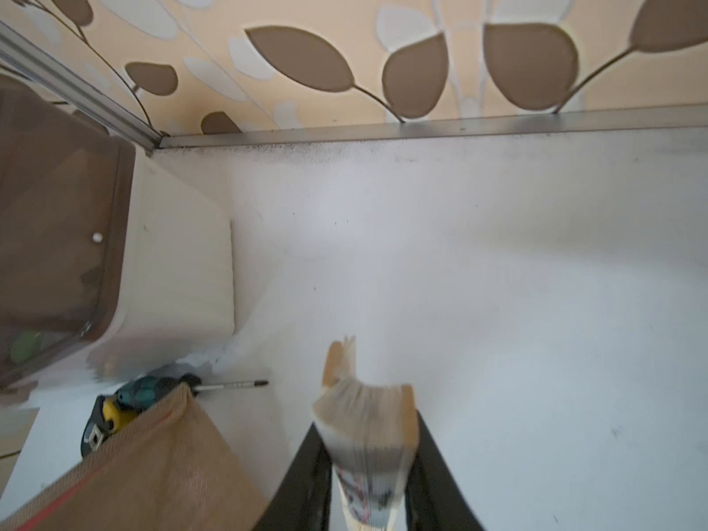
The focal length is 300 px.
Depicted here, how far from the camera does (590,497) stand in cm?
18.9

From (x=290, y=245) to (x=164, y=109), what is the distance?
12.25 inches

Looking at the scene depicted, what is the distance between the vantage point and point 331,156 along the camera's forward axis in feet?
1.20

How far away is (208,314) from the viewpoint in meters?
0.31

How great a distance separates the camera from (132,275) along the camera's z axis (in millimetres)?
240

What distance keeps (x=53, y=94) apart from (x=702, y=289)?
2.465ft

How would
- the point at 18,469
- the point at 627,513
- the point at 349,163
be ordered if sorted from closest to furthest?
the point at 627,513 < the point at 349,163 < the point at 18,469

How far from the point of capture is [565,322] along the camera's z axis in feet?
0.72

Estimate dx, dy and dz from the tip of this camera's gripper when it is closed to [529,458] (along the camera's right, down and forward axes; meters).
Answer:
(0.120, 0.076, 0.110)

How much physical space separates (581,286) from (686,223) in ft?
0.27

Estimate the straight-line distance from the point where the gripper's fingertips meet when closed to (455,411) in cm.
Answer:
16.7

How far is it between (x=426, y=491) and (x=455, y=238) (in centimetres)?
23.0

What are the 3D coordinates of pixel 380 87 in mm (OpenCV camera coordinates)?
(28, -173, 306)

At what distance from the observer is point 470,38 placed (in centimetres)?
24.6

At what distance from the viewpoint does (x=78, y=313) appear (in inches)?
8.46

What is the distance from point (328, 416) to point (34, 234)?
0.821 feet

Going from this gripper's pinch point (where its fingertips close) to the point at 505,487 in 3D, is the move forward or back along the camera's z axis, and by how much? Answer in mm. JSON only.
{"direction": "forward", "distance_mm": 111}

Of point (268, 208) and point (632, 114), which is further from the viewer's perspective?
point (268, 208)

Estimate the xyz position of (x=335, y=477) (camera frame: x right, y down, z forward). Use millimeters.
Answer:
(-14, 153, 234)

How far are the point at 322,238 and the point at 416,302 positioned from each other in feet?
0.41

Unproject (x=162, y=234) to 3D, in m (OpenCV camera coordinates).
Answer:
(-0.177, -0.027, 0.280)

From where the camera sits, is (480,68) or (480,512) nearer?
(480,512)

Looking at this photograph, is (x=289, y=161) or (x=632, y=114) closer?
(x=632, y=114)

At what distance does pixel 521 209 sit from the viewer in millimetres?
257

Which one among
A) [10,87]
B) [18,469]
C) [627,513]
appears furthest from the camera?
[18,469]

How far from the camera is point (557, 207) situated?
245 mm

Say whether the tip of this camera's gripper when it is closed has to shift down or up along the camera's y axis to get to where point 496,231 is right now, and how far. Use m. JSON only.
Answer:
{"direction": "up", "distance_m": 0.078}
